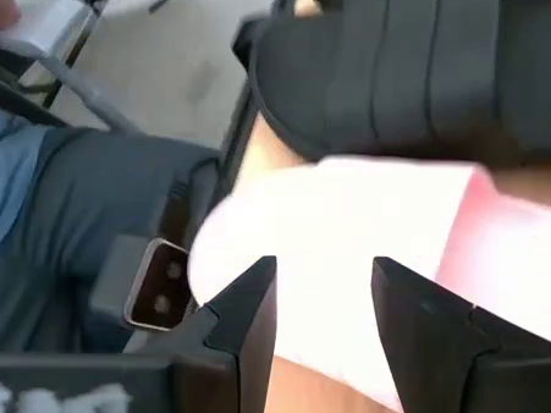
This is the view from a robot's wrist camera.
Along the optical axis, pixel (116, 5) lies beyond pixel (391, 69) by 170 cm.
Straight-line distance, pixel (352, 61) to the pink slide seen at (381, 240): 9 cm.
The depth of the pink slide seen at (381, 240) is 16 cm.
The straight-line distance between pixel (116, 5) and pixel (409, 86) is 209 cm.
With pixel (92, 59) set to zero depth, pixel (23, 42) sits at -124 cm.
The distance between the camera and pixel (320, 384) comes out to 19 cm.
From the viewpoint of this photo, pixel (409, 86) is 16 cm away.
